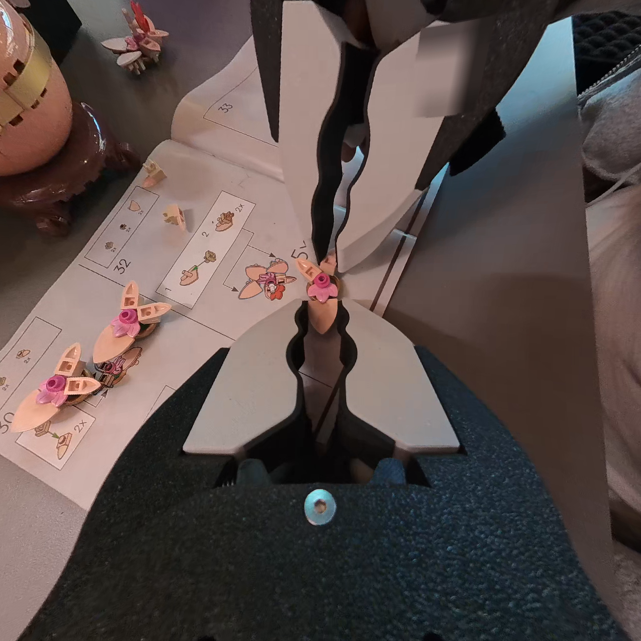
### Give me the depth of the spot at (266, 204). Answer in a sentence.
I'd say 6.5 inches.

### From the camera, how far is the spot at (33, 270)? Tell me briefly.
Estimated at 6.2 inches.

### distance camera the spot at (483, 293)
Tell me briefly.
Around 5.9 inches.

